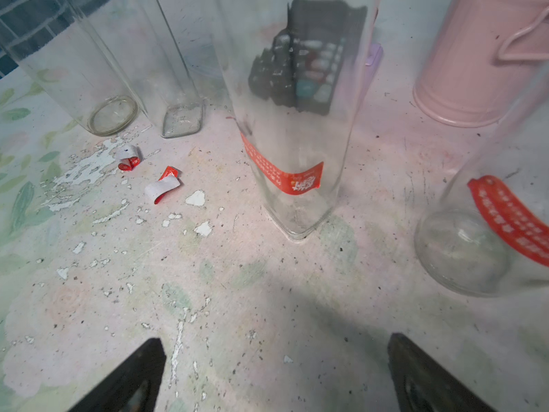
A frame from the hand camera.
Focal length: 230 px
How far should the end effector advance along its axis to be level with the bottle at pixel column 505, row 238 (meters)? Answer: 0.044 meters
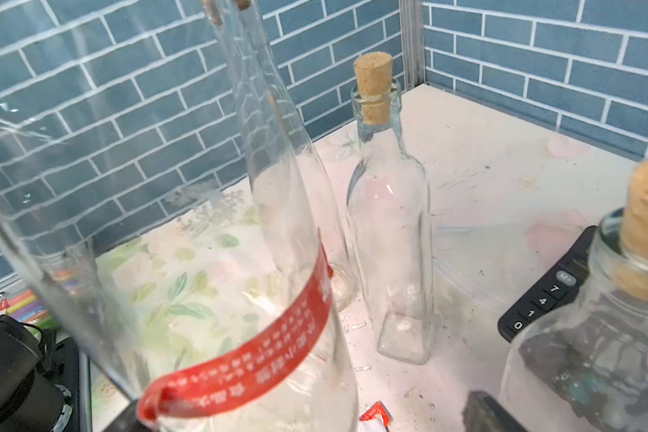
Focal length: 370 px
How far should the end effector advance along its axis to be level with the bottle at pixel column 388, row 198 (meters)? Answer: 0.169 meters
